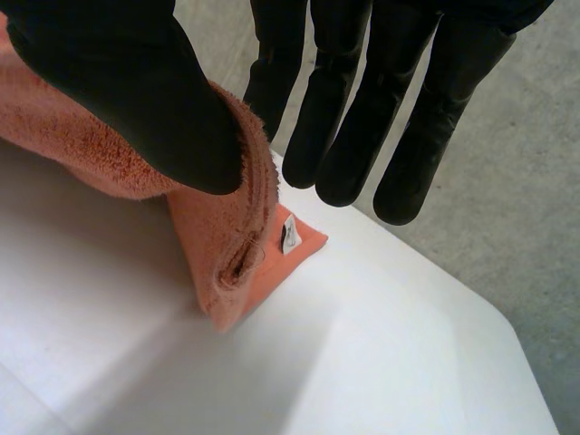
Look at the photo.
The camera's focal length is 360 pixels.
Question: Can you tell how far the spot at [223, 392] is from the camera, in cm? No need to be exact. Number only.
Answer: 21

Question: Between the spot at [218, 329] and the spot at [304, 323], which is further from where the shot was taken?
Answer: spot at [304, 323]

Question: quick q: the spot at [365, 275] farther from cam than the spot at [531, 48]? Reply YES or NO.
Answer: NO.

Question: Estimate the camera's range to the spot at [228, 28]. I need it in cm. No need to be exact. Number only.
Answer: 64

